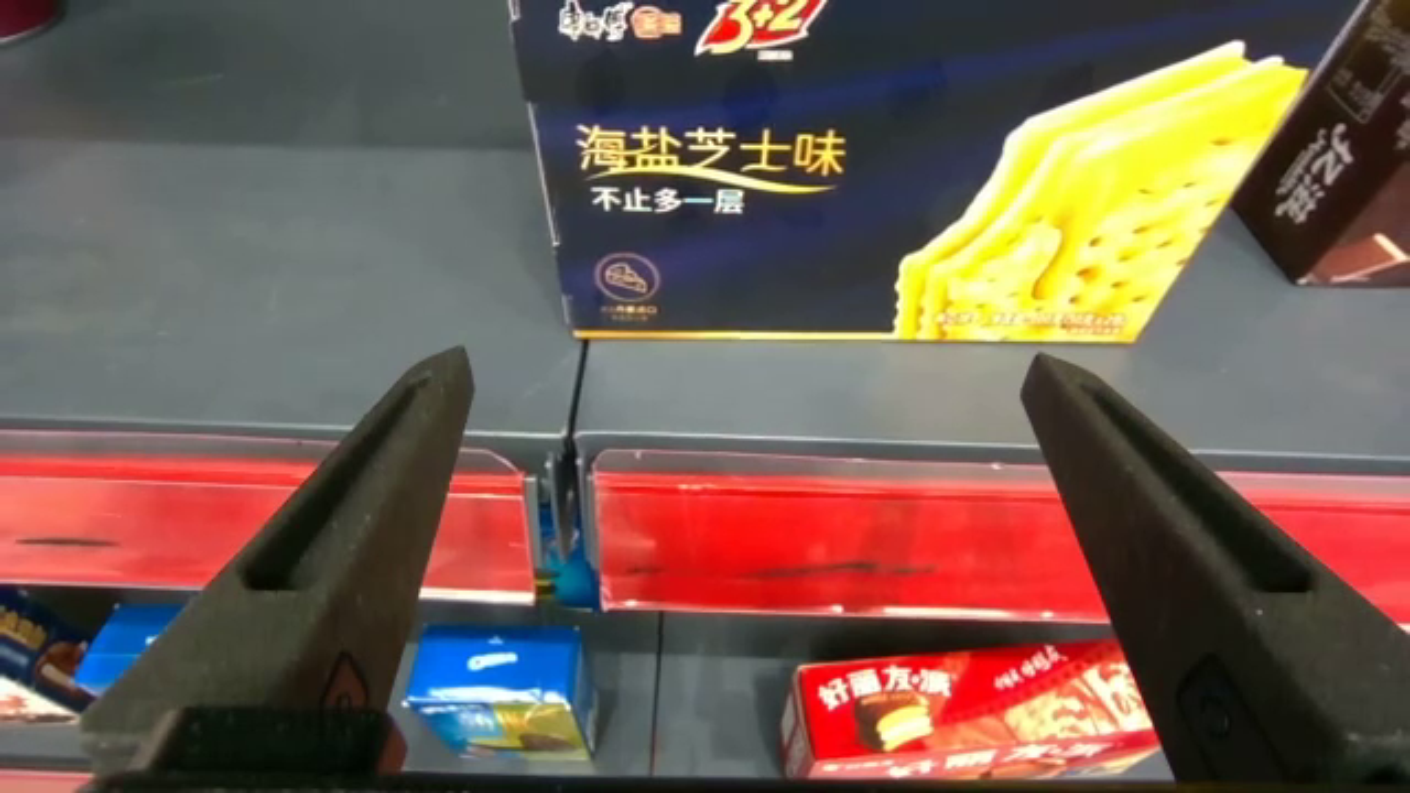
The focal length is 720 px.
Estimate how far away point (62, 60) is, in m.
0.30
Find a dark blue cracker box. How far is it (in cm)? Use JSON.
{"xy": [926, 166], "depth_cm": 16.3}
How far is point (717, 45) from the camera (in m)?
0.14
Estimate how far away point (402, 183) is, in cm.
25.2
